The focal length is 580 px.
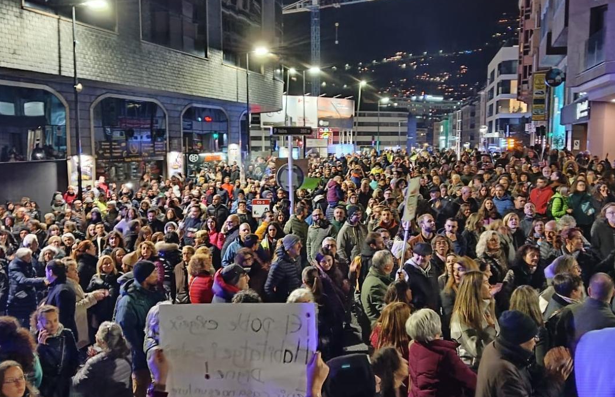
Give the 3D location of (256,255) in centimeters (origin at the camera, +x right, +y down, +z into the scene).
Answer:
(-71, 79, 803)

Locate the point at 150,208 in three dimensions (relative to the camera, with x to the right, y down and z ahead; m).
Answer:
(-3.34, 0.21, 12.42)

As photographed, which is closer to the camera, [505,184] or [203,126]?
[505,184]

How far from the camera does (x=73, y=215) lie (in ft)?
40.0

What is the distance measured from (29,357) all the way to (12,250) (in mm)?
6073

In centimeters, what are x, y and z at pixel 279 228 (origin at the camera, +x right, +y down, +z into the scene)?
(-46, 50, 965)

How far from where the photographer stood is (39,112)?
2129 centimetres

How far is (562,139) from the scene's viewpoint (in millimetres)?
39697

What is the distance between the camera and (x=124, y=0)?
2423 cm

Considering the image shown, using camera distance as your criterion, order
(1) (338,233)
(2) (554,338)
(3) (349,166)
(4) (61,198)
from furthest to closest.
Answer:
(3) (349,166), (4) (61,198), (1) (338,233), (2) (554,338)

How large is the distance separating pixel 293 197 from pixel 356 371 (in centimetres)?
894

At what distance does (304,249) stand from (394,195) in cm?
349

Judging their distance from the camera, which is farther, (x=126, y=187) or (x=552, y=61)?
(x=552, y=61)

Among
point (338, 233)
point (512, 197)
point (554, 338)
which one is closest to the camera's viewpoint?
point (554, 338)

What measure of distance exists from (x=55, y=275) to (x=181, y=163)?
2548 cm

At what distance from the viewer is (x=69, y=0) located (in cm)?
2037

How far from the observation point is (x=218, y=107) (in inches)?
1415

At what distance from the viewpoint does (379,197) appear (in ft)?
40.5

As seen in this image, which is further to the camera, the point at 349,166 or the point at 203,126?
the point at 203,126

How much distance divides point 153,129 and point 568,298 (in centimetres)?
2607

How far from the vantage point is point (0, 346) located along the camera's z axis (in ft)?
14.5

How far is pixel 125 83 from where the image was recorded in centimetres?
2347

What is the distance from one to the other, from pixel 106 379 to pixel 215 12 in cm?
3064
